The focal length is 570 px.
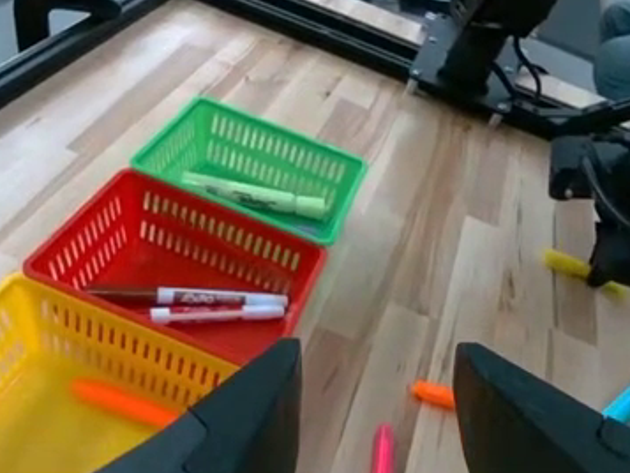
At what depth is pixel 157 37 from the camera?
2.095ft

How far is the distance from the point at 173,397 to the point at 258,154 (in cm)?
22.7

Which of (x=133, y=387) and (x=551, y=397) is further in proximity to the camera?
(x=133, y=387)

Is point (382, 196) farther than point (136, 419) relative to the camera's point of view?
Yes

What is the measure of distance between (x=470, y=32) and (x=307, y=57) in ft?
0.61

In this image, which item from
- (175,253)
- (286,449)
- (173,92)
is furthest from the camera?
(173,92)

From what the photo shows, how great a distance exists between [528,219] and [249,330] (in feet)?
1.04

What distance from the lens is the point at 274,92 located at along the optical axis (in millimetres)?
617

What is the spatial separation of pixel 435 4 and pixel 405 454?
258.5 cm

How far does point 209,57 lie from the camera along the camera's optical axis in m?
0.64

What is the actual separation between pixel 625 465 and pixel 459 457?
32.6cm

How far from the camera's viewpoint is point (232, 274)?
418mm

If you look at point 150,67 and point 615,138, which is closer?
point 615,138

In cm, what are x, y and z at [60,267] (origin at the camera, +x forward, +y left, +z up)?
(34.8, 15.2, -1.9)

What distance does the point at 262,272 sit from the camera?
40.9 centimetres

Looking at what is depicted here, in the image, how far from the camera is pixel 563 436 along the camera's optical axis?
0.221ft

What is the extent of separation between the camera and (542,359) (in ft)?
1.42

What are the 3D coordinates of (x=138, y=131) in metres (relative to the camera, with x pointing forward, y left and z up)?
(0.519, 0.156, 0.092)

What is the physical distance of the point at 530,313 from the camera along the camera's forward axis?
466 millimetres

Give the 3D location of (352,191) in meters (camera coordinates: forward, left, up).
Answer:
(0.437, -0.028, 0.034)

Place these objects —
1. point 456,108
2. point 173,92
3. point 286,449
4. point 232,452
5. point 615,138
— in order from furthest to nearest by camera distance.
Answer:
1. point 456,108
2. point 173,92
3. point 615,138
4. point 286,449
5. point 232,452

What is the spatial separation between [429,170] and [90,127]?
12.58 inches

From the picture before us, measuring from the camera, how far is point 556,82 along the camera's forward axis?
795 mm
